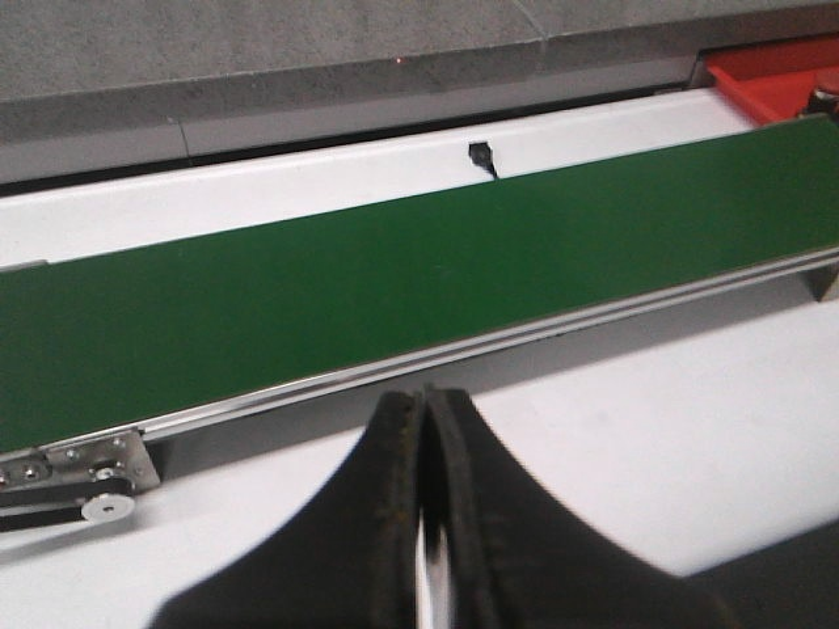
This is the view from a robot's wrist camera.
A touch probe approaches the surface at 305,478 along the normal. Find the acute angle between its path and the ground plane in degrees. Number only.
90
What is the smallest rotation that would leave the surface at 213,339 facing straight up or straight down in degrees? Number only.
1
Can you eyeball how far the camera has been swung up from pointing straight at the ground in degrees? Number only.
41
